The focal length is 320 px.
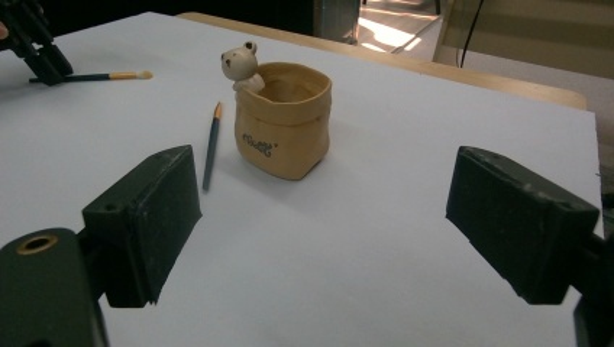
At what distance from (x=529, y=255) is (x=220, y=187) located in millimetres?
235

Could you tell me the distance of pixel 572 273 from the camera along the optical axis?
0.072m

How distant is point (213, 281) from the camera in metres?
0.205

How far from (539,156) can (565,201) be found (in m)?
0.279

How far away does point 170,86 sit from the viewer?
1.368ft

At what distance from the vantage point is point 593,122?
341mm

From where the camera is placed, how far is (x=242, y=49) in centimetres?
23.3

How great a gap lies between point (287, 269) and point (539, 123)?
0.318 m

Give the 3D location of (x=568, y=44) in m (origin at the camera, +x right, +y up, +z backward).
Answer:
(1.012, 0.499, -1.207)

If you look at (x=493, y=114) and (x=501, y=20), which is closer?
(x=493, y=114)

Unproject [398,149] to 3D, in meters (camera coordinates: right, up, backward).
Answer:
(0.091, 0.023, -0.309)

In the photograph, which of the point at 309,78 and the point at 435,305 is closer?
the point at 435,305

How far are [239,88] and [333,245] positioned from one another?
0.449ft

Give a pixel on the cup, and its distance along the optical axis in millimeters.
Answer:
[286, 130], 240 millimeters

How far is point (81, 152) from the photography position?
310mm

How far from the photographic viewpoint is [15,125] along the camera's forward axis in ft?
1.141

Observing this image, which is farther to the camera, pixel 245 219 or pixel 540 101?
pixel 540 101

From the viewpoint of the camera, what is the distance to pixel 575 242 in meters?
0.069
